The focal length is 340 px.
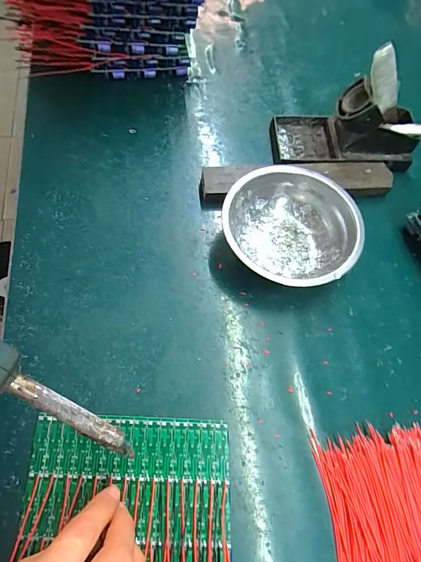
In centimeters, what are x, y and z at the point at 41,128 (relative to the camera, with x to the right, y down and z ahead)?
(-19.9, -17.6, 38.9)

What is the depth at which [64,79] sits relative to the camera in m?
0.427

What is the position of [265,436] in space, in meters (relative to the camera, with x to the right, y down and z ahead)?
(0.044, 0.130, 0.281)

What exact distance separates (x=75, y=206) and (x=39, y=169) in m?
0.065

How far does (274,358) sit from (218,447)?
9.4 cm

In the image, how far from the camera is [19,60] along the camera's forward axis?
48.59 inches

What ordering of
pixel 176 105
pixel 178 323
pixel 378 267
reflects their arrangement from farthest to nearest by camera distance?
pixel 176 105
pixel 378 267
pixel 178 323

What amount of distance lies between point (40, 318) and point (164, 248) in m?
0.138

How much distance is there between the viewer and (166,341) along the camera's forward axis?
30.3cm

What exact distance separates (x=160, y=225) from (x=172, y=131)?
0.430 feet

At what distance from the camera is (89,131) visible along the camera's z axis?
1.304ft

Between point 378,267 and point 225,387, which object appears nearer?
point 225,387

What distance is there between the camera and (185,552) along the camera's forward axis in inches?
8.81

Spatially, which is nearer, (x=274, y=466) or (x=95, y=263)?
(x=274, y=466)

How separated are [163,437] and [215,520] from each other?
0.068 m

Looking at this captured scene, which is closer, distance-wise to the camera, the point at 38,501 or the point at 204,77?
the point at 38,501

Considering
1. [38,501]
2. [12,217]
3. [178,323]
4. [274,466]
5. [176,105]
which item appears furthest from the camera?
[12,217]

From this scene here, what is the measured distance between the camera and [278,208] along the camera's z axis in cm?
37.9

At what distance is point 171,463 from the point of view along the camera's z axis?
0.816 feet

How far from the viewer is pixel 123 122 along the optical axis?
0.415 m

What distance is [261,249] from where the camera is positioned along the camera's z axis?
360 millimetres

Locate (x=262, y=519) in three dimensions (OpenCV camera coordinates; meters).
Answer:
(0.038, 0.182, 0.252)

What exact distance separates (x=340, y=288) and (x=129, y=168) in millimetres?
258
